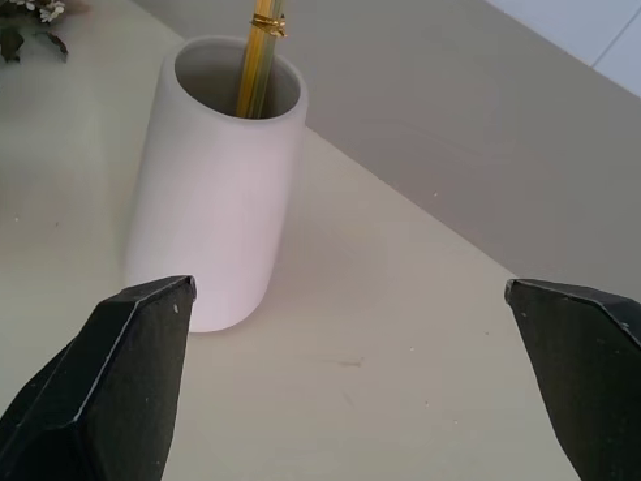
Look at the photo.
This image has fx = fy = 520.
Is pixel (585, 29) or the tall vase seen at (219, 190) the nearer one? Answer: The tall vase seen at (219, 190)
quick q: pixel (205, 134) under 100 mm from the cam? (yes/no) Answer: No
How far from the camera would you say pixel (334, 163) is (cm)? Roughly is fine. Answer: 41 cm
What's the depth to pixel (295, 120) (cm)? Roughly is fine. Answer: 20 cm
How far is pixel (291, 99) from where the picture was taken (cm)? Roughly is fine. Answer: 21 cm
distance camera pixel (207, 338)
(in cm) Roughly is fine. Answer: 28 cm
